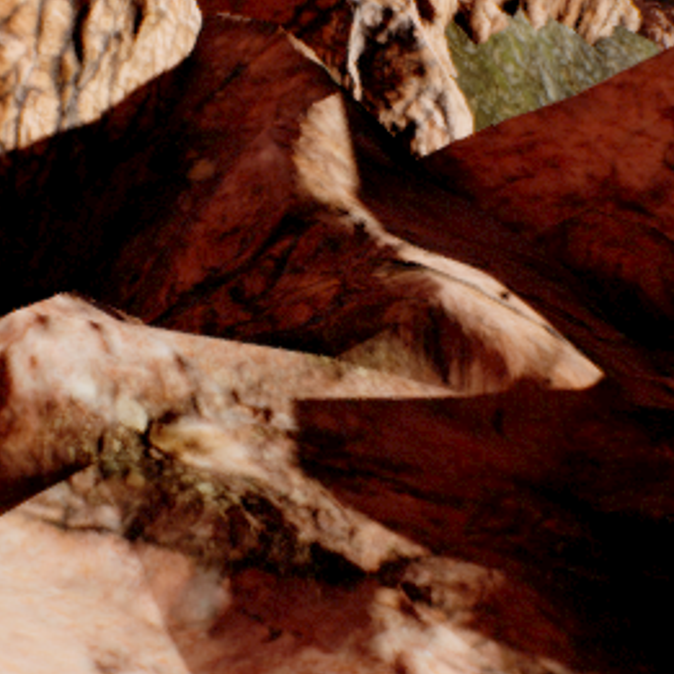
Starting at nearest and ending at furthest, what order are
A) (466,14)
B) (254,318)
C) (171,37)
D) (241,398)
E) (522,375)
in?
(241,398) → (522,375) → (254,318) → (171,37) → (466,14)

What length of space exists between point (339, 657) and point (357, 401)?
443 cm

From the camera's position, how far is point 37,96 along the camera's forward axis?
17.4 m

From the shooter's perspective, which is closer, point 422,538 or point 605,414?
point 422,538

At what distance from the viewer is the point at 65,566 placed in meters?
7.57

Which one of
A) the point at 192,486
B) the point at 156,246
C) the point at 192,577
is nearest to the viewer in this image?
the point at 192,577

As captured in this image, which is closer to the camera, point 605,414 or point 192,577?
point 192,577

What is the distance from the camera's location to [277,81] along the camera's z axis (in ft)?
69.5

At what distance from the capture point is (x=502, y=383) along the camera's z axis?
1222 cm

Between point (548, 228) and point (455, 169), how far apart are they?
3.32m

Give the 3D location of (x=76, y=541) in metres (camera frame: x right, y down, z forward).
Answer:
(-2.43, 1.89, 7.83)

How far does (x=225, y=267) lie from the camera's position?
609 inches

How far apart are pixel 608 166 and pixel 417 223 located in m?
8.15

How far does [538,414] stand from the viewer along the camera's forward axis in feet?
40.5

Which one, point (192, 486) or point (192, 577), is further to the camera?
point (192, 486)

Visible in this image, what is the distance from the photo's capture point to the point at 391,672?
6.78m

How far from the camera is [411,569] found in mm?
8462

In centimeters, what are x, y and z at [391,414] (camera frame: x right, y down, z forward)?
(73, 102, 1113)

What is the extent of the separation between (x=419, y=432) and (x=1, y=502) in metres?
5.22

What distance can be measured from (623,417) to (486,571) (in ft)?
16.6

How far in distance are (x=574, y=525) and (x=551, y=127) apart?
15697mm

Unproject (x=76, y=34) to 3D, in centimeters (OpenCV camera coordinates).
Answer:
(-573, -667, 1789)

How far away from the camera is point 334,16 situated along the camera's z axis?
24.8m
